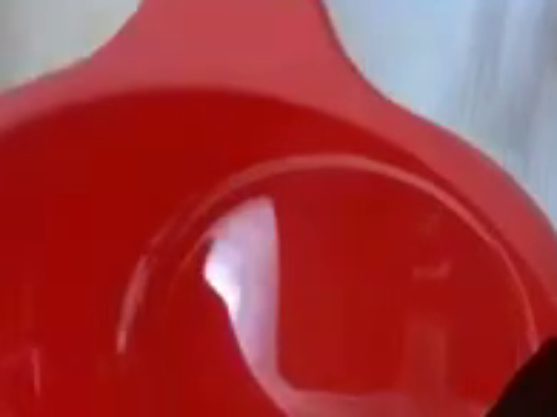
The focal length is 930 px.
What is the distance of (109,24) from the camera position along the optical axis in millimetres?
319

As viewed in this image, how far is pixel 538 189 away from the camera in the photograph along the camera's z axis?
0.261 meters

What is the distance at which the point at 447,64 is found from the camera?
0.865ft

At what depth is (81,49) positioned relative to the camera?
32.8 cm

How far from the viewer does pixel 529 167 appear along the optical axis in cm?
26.0
